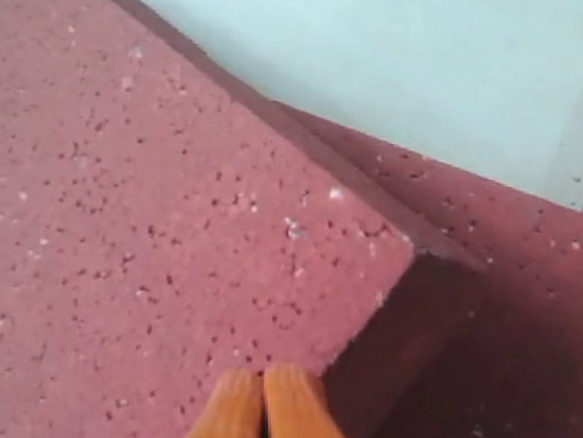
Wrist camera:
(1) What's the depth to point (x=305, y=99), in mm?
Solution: I'd estimate 281 millimetres.
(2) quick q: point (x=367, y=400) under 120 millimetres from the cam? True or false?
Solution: False.
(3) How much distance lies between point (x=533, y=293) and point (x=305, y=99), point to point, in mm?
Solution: That's roughly 121 millimetres.
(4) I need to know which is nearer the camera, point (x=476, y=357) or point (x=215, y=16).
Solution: Point (x=476, y=357) is nearer.
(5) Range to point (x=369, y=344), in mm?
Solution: Looks like 143 millimetres.
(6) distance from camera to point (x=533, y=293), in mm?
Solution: Around 206 millimetres.
